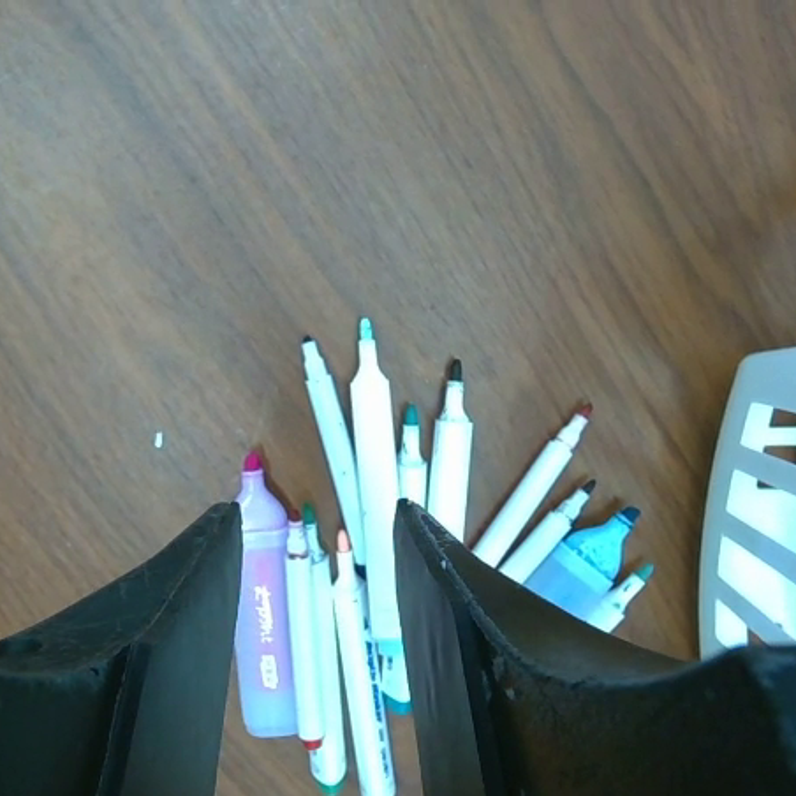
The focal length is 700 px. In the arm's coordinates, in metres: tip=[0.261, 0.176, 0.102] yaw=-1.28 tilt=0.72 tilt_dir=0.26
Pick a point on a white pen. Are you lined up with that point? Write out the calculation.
White pen: at (317, 379)
Spot straight below the gripper: (313, 444)
Offset right in the picture ~ 0.002 m
Offset up in the picture ~ 0.023 m
Picture right, in the arm's axes = (cos(yaw), sin(yaw)) = (cos(-1.28), sin(-1.28)) = (0.287, -0.958)
Picture up, in the arm's axes = (-sin(yaw), cos(yaw)) = (0.958, 0.287)
Move = offset right * picture right + offset up * picture up = 0.002 * (0.287, -0.958) + 0.023 * (0.958, 0.287) = (0.023, 0.005) m
New position = tip + move = (0.261, 0.176) + (0.023, 0.005) = (0.284, 0.181) m
Length of the move = sqrt(0.023**2 + 0.005**2) = 0.024 m
Lined up (within 0.02 m)? 0.024 >= 0.02, so no
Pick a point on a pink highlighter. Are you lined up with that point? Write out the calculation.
Pink highlighter: at (263, 652)
Spot straight below the gripper: (313, 444)
Offset right in the picture ~ -0.018 m
Offset up in the picture ~ -0.070 m
Picture right, in the arm's axes = (cos(yaw), sin(yaw)) = (cos(-1.28), sin(-1.28)) = (0.287, -0.958)
Picture up, in the arm's axes = (-sin(yaw), cos(yaw)) = (0.958, 0.287)
Move = offset right * picture right + offset up * picture up = -0.018 * (0.287, -0.958) + (-0.070) * (0.958, 0.287) = (-0.072, -0.003) m
New position = tip + move = (0.261, 0.176) + (-0.072, -0.003) = (0.189, 0.173) m
Length of the move = sqrt((-0.072)**2 + (-0.003)**2) = 0.072 m
Lined up (within 0.02 m)? 0.072 >= 0.02, so no
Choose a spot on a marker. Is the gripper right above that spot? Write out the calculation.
Marker: at (532, 488)
Spot straight below the gripper: (313, 444)
Offset right in the picture ~ 0.074 m
Offset up in the picture ~ -0.014 m
Picture right, in the arm's axes = (cos(yaw), sin(yaw)) = (cos(-1.28), sin(-1.28)) = (0.287, -0.958)
Picture up, in the arm's axes = (-sin(yaw), cos(yaw)) = (0.958, 0.287)
Move = offset right * picture right + offset up * picture up = 0.074 * (0.287, -0.958) + (-0.014) * (0.958, 0.287) = (0.008, -0.075) m
New position = tip + move = (0.261, 0.176) + (0.008, -0.075) = (0.269, 0.101) m
Length of the move = sqrt(0.008**2 + (-0.075)**2) = 0.075 m
Lined up (within 0.02 m)? 0.075 >= 0.02, so no
